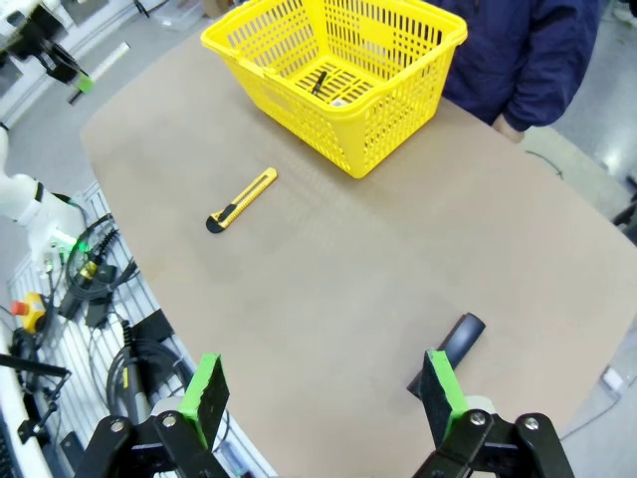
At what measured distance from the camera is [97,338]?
2.286 feet

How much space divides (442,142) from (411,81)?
17.3 cm

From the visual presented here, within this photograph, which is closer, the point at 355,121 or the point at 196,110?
the point at 355,121

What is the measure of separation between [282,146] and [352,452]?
1.600 ft

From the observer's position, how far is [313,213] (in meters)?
0.543

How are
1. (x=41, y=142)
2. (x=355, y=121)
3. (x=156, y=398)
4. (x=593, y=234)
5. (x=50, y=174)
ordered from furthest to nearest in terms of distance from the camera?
(x=41, y=142) > (x=50, y=174) > (x=156, y=398) > (x=593, y=234) > (x=355, y=121)

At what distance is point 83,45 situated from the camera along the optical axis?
288.2 centimetres

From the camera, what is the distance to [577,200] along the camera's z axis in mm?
461

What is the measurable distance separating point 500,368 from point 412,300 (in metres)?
0.148

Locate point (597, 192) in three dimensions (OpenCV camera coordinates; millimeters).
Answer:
(1329, -265, 1358)

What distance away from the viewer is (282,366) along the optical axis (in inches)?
18.13

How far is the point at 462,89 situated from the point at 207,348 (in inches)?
26.75

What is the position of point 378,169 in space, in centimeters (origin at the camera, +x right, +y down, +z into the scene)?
(9.2, -12.2, 55.0)

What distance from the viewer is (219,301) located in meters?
0.516

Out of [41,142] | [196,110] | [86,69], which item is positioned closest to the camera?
[196,110]

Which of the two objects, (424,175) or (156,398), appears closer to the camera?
(424,175)

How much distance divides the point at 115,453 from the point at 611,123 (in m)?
2.353

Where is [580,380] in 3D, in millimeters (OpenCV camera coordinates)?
(345, 175, 367)

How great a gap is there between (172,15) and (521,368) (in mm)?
3407

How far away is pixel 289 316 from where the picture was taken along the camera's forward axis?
487 mm

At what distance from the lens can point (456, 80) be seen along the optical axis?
659mm

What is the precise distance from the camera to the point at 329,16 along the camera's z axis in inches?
22.95

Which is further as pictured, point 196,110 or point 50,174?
point 50,174
